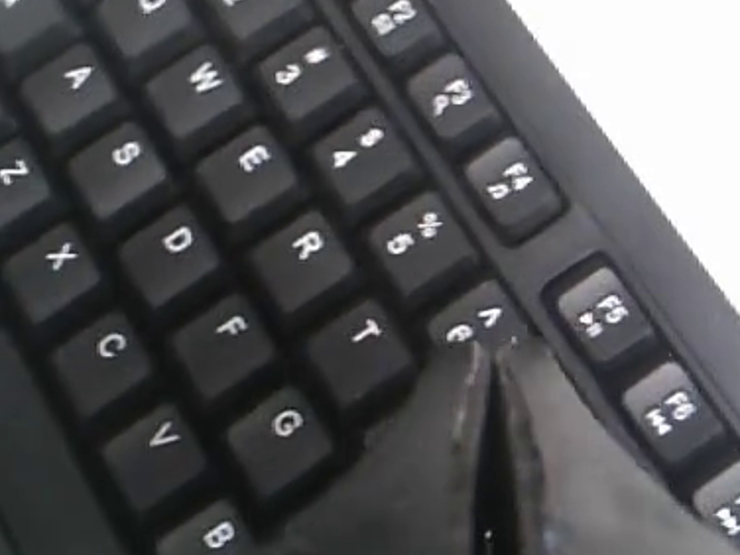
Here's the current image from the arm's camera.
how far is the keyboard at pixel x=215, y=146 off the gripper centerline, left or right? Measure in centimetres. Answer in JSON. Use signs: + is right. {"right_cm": -4.9}
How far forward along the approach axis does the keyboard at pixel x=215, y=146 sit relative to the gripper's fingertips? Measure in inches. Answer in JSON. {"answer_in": 2.7}
